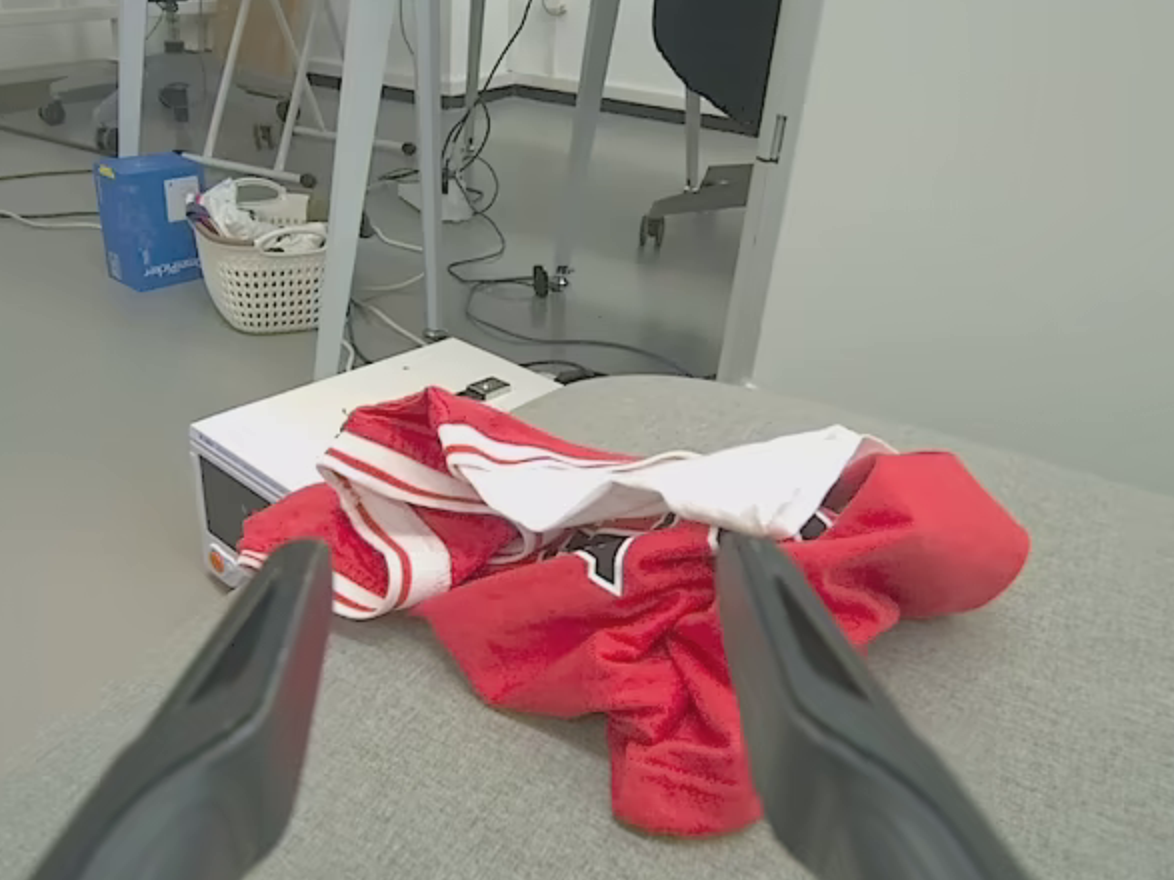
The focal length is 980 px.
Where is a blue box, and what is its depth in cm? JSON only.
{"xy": [141, 183], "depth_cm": 152.8}
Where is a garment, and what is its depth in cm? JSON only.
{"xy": [525, 533], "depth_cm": 33.0}
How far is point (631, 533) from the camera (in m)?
0.30
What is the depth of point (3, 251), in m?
1.81
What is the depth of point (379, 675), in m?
0.33
